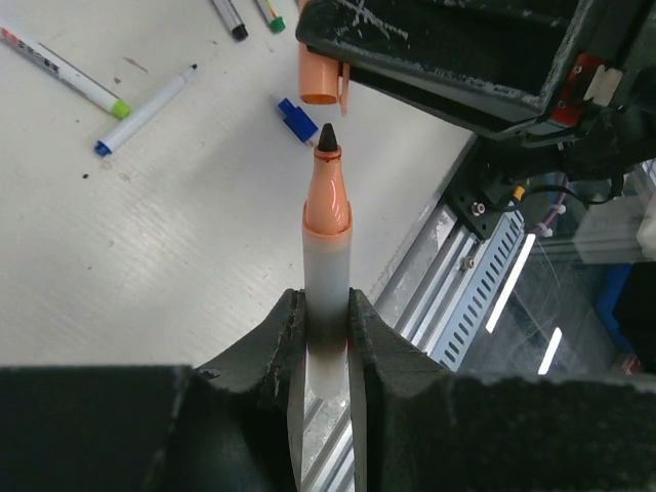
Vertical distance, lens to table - 27.0 centimetres
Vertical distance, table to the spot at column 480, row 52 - 19.4 centimetres
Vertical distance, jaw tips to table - 14.0 centimetres
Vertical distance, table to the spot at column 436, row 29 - 18.6 centimetres
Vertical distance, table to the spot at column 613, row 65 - 21.8 centimetres
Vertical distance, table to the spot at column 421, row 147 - 0.0 centimetres
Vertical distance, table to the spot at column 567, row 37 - 21.4 centimetres
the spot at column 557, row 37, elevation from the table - 21.2 centimetres
